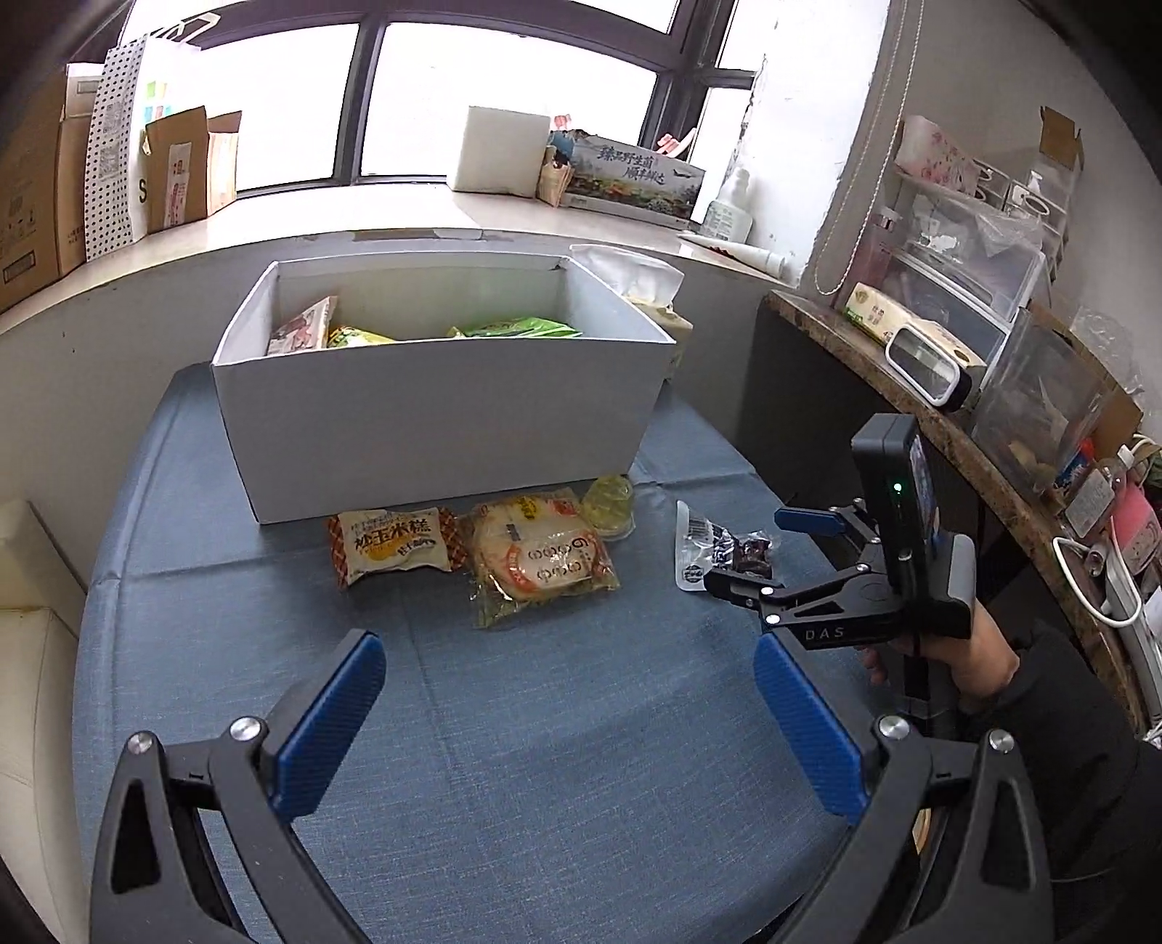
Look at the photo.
**Is the yellow jelly cup narrow enough for gripper fingers that max out at 8.6 centimeters?**
Yep

**The orange-and-white cake pack is the destination. Which way should the yellow jelly cup be pushed: left or right?**
Left

